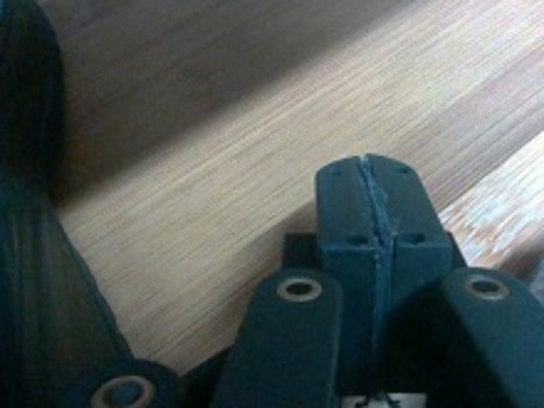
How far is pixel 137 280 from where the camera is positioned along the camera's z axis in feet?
0.404

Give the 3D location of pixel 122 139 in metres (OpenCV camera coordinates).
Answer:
(-0.040, -0.017, 0.147)

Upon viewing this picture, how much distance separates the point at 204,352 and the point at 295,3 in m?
0.110

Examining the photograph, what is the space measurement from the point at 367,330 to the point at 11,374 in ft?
0.175

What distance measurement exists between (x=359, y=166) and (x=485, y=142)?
0.162 feet

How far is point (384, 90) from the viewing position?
143mm

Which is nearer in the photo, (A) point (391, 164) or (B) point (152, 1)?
(A) point (391, 164)

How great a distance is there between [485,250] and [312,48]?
7.9 cm

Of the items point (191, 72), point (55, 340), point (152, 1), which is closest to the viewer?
point (55, 340)

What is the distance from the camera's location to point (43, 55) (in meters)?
0.146

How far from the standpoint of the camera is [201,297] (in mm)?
119

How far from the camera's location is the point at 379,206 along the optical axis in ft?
0.280

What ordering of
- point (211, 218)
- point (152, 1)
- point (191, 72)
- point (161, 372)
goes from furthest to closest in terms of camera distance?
point (152, 1) → point (191, 72) → point (211, 218) → point (161, 372)

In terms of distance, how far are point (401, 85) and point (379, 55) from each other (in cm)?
1.3

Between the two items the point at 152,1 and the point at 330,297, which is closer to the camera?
the point at 330,297

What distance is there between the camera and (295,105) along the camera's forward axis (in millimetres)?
144

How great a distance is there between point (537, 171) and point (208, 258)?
3.04 inches

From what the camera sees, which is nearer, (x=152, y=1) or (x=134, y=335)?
(x=134, y=335)

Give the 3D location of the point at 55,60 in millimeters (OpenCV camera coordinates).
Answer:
(-63, -42, 161)

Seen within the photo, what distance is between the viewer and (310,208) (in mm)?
127

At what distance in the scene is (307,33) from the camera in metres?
0.159

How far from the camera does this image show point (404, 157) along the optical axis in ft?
0.427

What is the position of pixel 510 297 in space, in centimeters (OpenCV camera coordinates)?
(3.1, 1.2, 6.8)
